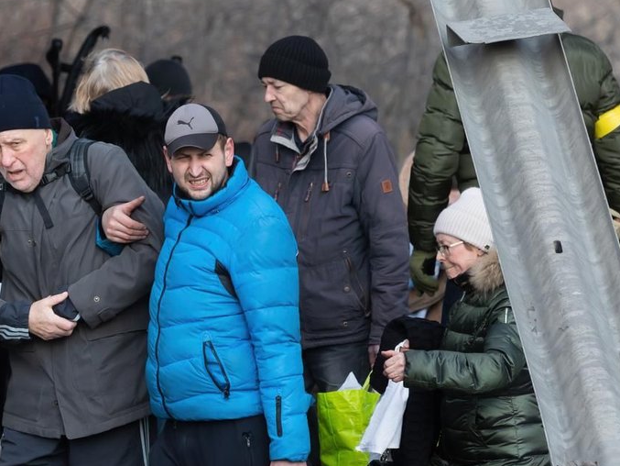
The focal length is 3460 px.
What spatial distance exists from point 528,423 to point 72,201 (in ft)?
4.87

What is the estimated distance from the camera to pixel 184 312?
31.2 ft

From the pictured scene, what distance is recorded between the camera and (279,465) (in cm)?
927

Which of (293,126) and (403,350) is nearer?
(403,350)

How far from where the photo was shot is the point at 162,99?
1202cm

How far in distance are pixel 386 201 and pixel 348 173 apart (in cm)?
16

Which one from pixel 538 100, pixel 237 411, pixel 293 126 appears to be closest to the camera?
pixel 538 100

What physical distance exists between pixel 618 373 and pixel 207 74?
2887 cm

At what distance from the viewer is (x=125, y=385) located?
32.7 feet

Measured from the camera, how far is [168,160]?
9.75 meters

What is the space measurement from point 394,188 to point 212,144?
2387 millimetres

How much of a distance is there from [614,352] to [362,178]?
5.63m

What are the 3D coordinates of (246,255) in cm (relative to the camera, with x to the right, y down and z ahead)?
(-17, 6, 935)

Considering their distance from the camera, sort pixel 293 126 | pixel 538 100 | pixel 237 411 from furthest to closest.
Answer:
pixel 293 126
pixel 237 411
pixel 538 100

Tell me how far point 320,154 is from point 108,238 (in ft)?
6.41

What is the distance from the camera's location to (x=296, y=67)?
37.2 feet

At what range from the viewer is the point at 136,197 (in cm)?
1008

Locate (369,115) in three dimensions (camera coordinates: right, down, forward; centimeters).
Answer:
(21, -41, 1202)

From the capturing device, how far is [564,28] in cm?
634

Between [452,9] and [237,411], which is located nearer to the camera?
[452,9]

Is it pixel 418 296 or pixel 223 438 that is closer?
pixel 223 438

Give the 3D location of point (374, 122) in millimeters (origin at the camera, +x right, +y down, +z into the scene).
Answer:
(222, -383, 12048)

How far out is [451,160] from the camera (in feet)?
42.7
